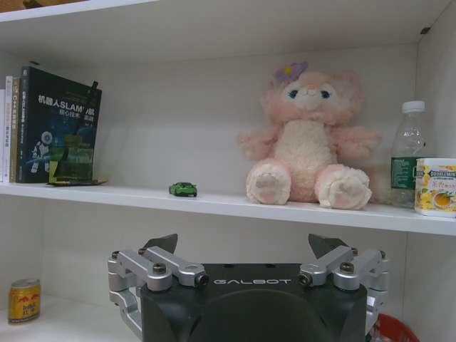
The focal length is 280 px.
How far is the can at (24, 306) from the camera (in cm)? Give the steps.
Actual span ~ 9.6 cm
Opposite edges: (24, 279), (24, 321)
Span in the image = 321 - 279 = 42 px
Distance from the camera = focal length * actual span / span in the image = 280 * 9.6 / 42 = 64.0 cm
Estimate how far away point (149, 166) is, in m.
0.72
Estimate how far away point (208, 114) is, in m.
0.68
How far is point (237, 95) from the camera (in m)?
0.66
